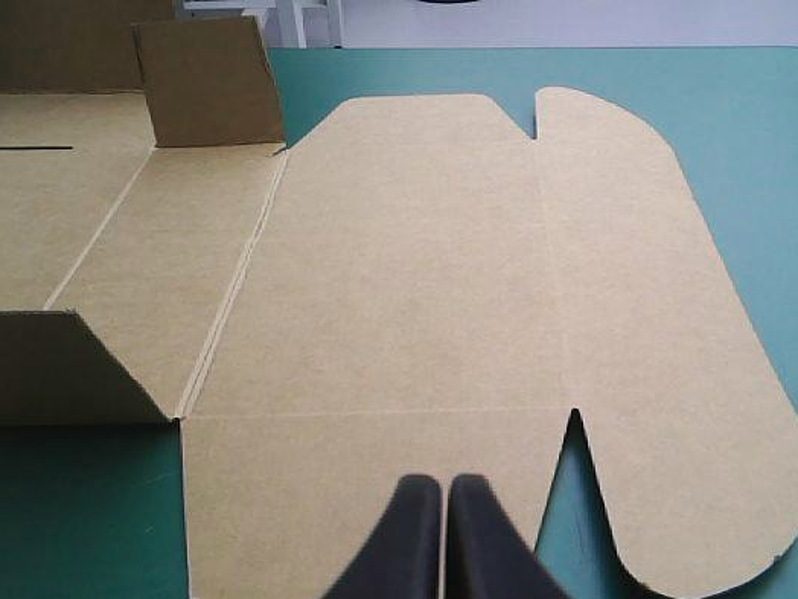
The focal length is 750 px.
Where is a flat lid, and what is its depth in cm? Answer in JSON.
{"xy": [404, 273], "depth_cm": 43.9}
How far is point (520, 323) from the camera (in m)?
0.402
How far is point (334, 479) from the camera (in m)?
0.324
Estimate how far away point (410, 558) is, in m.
0.091
